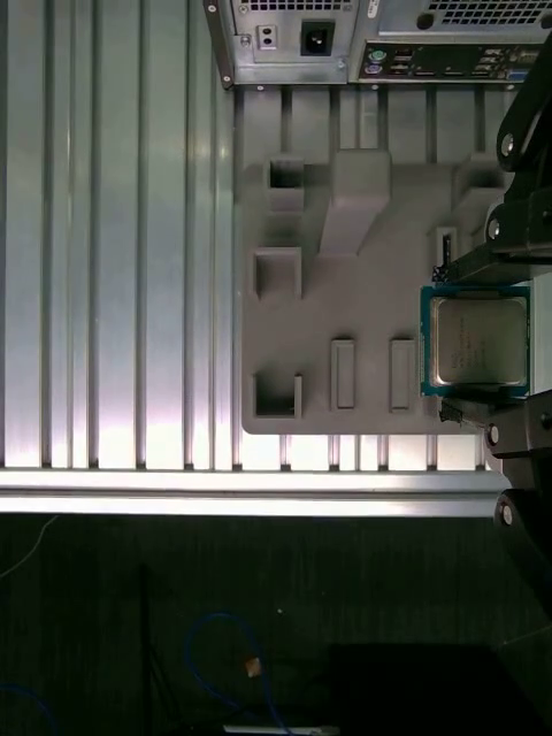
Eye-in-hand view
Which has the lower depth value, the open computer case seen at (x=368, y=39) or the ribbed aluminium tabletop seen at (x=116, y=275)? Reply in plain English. The open computer case.
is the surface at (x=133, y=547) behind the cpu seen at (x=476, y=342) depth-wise Yes
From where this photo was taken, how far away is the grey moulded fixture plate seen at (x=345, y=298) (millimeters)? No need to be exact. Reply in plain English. The depth is 368mm.
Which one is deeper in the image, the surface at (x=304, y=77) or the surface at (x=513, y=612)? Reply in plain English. The surface at (x=513, y=612), by depth.
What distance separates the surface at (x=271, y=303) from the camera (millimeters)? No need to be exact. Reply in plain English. It's about 369mm away.
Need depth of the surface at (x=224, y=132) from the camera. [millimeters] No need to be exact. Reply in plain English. It's about 377mm away.
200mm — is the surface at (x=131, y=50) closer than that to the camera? No
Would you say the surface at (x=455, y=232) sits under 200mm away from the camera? No
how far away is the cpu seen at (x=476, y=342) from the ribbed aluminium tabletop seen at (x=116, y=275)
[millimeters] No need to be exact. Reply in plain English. Around 317mm.
